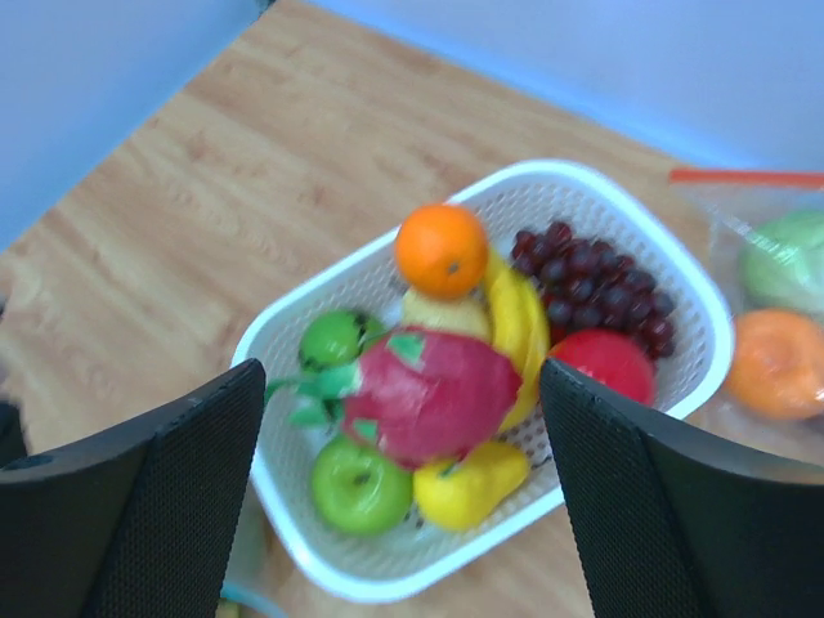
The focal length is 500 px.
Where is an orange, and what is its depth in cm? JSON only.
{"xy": [442, 249], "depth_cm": 36.4}
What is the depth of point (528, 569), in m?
0.383
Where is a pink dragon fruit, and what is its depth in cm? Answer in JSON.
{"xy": [431, 393], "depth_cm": 29.9}
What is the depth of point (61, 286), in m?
0.564
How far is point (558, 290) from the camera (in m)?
0.388
